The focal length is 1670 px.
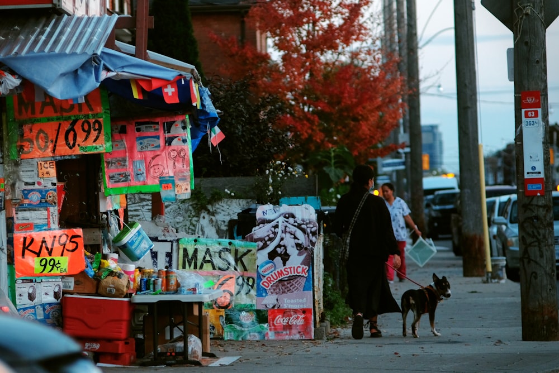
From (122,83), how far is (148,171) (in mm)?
1801

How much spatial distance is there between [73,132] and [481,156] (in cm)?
2015

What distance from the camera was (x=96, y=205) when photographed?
52.4 ft

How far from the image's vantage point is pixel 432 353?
1599cm

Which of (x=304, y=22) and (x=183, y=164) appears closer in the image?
(x=183, y=164)

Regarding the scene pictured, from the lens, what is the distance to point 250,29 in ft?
164

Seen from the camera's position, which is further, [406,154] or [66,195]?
[406,154]

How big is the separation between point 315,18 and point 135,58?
25.8 meters

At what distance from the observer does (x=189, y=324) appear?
49.1 feet

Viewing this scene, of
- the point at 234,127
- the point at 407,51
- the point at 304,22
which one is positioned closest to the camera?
the point at 234,127

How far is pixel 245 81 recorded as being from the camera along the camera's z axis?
29119 mm

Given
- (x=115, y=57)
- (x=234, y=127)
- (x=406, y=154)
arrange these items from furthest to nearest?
(x=406, y=154) → (x=234, y=127) → (x=115, y=57)

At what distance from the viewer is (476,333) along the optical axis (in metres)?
19.6

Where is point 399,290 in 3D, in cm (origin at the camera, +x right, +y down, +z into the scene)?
(212, 182, 2937)

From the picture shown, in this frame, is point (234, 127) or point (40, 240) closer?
point (40, 240)

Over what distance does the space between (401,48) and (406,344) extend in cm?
3971

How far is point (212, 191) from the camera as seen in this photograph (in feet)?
69.0

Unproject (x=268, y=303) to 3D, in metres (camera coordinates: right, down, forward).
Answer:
(-0.11, 1.23, 17.59)

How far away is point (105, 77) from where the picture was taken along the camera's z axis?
1286 centimetres

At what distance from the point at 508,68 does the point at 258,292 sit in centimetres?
362

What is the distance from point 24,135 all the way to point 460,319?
984 centimetres

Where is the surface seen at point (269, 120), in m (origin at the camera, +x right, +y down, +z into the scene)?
(-0.17, -1.12, 28.42)

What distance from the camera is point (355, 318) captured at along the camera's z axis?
18.4 m
